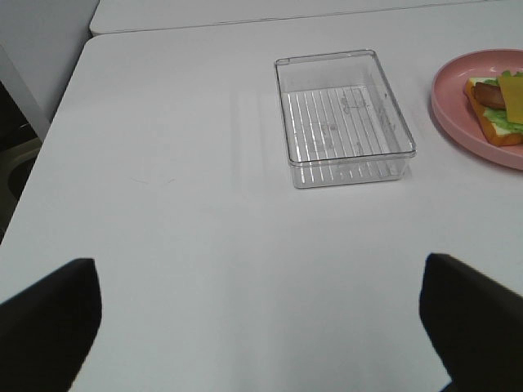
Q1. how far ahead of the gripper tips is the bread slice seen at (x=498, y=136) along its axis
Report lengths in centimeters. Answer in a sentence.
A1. Along where the gripper points, the separation between its tips and the bread slice seen at (x=498, y=136) is 33 cm.

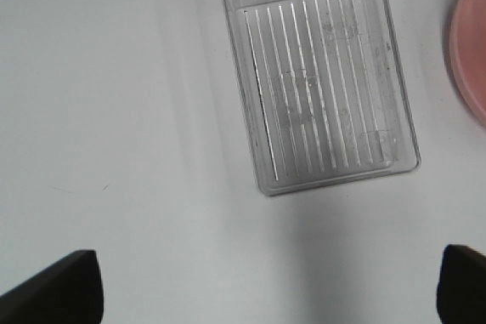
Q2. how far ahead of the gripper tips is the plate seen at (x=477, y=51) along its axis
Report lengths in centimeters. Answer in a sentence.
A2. Along where the gripper points, the separation between its tips and the plate seen at (x=477, y=51) is 29 cm.

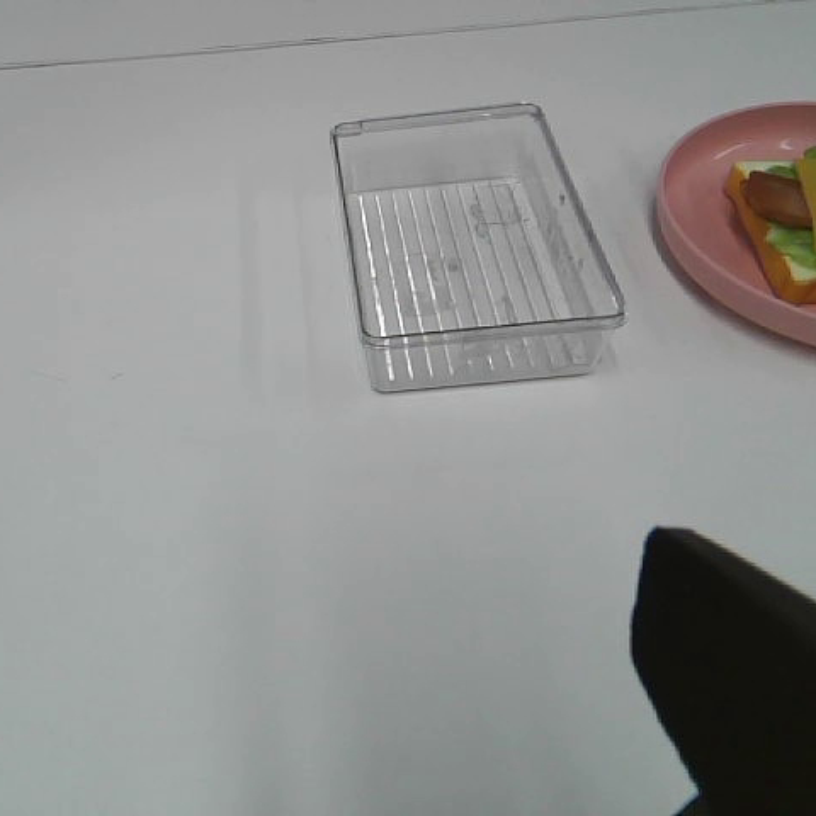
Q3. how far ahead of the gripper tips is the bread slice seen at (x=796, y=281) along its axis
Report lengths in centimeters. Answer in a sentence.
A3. Along where the gripper points, the separation between its tips and the bread slice seen at (x=796, y=281) is 33 cm.

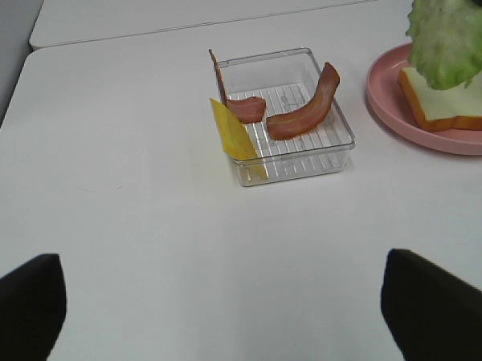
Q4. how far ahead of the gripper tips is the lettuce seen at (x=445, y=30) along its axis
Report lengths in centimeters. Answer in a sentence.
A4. Along where the gripper points, the separation between its tips and the lettuce seen at (x=445, y=30) is 31 cm.

